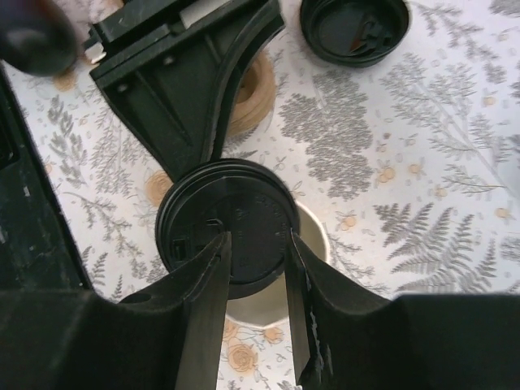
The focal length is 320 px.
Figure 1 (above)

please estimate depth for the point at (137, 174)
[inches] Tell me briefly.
Looks like 13.4 in.

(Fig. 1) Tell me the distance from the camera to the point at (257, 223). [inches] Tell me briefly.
7.2 in from the camera.

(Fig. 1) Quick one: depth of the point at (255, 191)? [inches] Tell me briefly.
About 6.9 in.

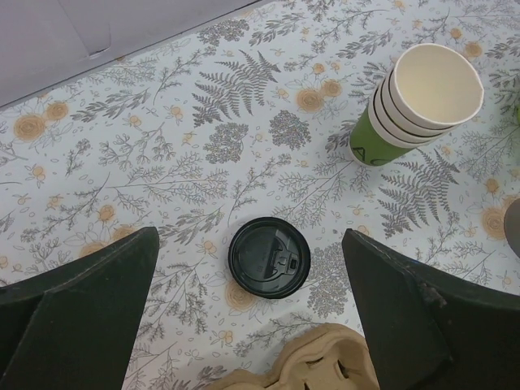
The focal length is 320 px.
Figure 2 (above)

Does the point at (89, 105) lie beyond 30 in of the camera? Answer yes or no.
No

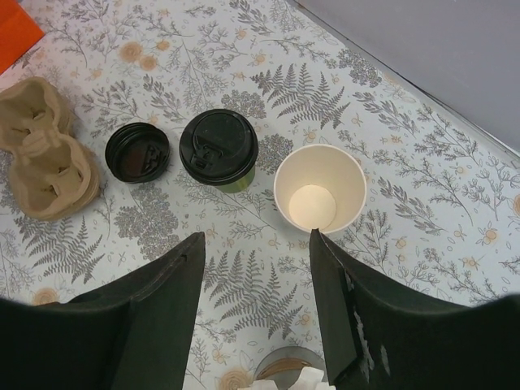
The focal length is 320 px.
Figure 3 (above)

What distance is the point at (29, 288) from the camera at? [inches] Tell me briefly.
It's about 17.8 in away.

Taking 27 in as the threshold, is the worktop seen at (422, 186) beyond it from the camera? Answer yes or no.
No

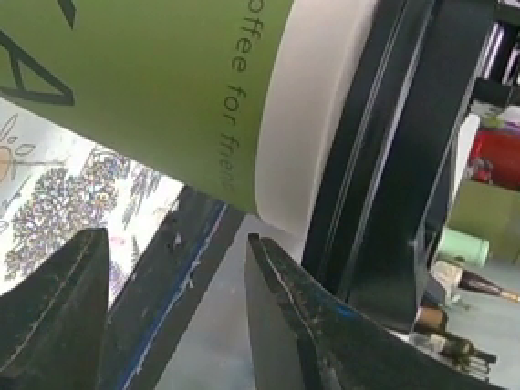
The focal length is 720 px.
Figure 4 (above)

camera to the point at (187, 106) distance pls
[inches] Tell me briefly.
Estimated at 5.7 in.

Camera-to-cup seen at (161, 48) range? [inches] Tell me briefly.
Estimated at 5.6 in.

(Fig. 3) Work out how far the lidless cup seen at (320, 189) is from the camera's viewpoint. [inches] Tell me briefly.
Around 16.2 in.

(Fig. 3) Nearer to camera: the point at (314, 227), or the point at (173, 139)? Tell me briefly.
I'd say the point at (314, 227).

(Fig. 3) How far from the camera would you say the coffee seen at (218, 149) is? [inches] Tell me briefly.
Close to 13.8 in.

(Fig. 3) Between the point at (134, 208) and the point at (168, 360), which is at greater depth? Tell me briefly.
That would be the point at (134, 208).

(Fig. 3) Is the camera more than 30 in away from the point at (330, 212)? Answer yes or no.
No

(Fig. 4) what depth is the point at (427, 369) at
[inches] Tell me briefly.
Its depth is about 3.2 in.

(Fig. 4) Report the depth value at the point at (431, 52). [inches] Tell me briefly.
Roughly 5.3 in from the viewpoint.

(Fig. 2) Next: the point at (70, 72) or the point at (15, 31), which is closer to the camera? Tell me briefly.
The point at (15, 31), by the look of it.

